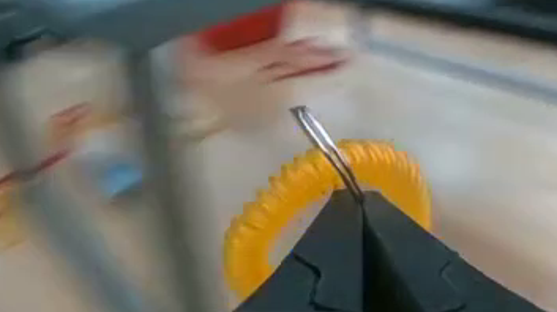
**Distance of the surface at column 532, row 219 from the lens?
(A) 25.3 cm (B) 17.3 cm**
A

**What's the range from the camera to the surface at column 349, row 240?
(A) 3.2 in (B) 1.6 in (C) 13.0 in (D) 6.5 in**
A

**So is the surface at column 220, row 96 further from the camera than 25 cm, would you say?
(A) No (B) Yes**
B

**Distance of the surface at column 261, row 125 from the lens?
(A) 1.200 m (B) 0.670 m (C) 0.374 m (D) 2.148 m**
C

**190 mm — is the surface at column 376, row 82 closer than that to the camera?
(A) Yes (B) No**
B

